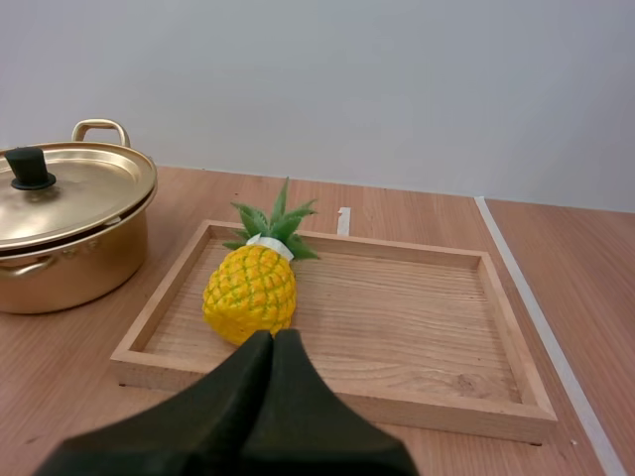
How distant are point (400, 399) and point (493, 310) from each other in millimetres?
125

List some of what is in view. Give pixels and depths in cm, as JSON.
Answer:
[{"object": "pineapple", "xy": [250, 293], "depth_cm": 22.8}]

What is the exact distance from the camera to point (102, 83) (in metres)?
0.447

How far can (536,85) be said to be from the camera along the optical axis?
0.400 m

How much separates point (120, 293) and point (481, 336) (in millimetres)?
283

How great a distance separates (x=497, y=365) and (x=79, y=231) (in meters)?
0.290

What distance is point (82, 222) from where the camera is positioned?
0.251m

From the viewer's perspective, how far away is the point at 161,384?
0.775ft

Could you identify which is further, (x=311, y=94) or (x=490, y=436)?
(x=311, y=94)

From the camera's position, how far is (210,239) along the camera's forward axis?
0.359 metres

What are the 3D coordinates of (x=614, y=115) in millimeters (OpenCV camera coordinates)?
(317, -136, 410)

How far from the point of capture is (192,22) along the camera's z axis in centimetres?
39.8

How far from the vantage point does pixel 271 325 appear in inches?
9.19

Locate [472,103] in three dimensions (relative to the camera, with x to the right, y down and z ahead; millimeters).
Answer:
(167, -152, 419)

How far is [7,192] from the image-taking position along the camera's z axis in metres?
0.273

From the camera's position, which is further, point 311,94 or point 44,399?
point 311,94

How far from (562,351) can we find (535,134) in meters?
0.257

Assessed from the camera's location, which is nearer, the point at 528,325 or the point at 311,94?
the point at 528,325
